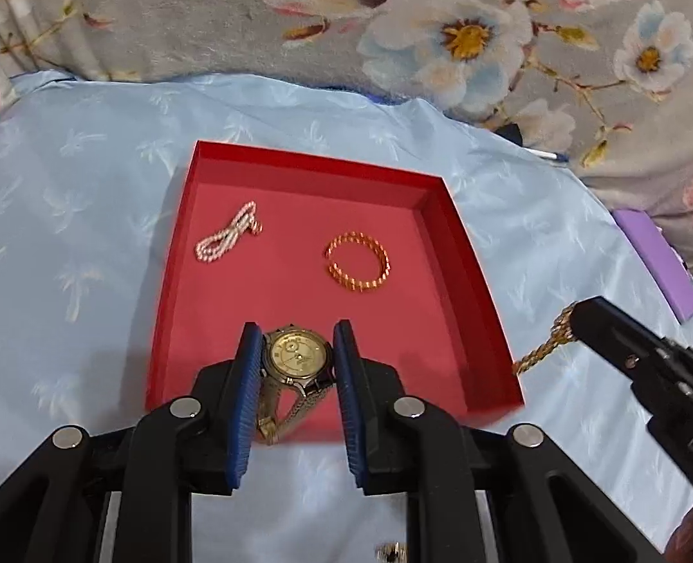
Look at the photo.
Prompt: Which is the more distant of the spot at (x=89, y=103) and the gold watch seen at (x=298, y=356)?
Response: the spot at (x=89, y=103)

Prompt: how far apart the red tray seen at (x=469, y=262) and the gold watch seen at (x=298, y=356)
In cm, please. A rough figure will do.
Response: approximately 25 cm

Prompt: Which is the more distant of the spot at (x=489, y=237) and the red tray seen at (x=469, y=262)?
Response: the spot at (x=489, y=237)

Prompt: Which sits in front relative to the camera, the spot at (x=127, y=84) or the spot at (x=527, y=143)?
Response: the spot at (x=127, y=84)

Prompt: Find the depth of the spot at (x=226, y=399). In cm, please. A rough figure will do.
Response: approximately 8 cm

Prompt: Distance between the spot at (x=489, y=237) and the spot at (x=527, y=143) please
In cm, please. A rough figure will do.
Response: approximately 26 cm

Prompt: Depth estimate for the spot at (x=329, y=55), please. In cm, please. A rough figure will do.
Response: approximately 43 cm

